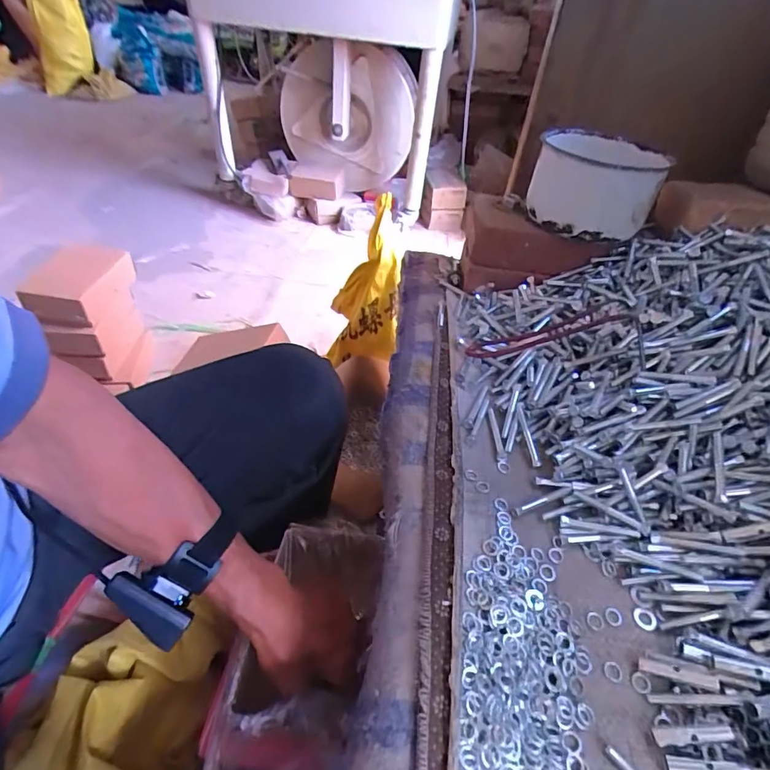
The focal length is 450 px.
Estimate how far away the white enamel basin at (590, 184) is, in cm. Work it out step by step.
Opposite edges: (533, 170), (655, 201)
Actual size ~ 14.3 cm
Size in the image = sqrt((655 - 533)**2 + (201 - 170)**2) = 126 px
Distance = focal length * actual size / size in the image = 450 * 14.3 / 126 = 51.1 cm
